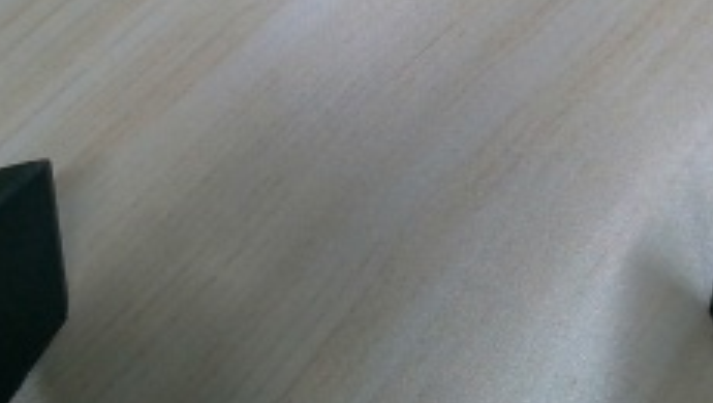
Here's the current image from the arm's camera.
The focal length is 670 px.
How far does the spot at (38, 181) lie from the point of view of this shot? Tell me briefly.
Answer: The camera is separated from the spot at (38, 181) by 3.0 inches.
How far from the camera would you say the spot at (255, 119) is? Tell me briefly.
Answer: The camera sees the spot at (255, 119) at a depth of 4.3 inches.
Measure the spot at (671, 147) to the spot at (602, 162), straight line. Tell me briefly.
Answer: distance from the spot at (671, 147) to the spot at (602, 162) is roughly 0.5 inches
